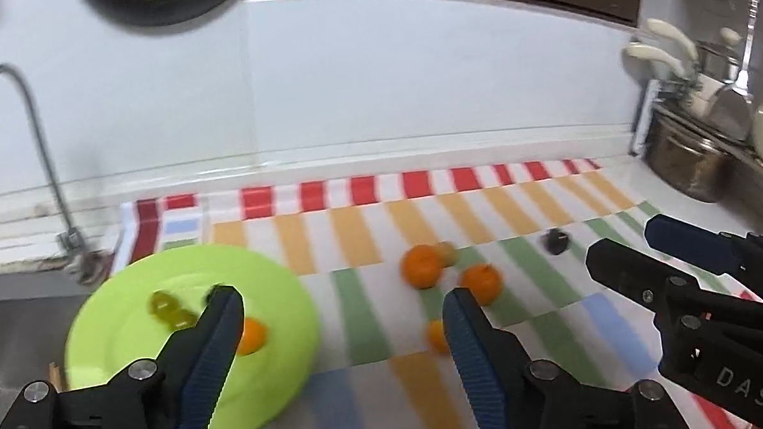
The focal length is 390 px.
A person stands opposite the camera, facing it. Is 'reach right from the small orange citrus fruit at (x=257, y=328)' the right advice for getting the larger round orange at (x=419, y=265)? -> no
Which direction, right or left from the camera's perspective, does the larger round orange at (x=419, y=265) travel if someone pushes it directly away from the small orange citrus fruit at (x=257, y=328)? -> right
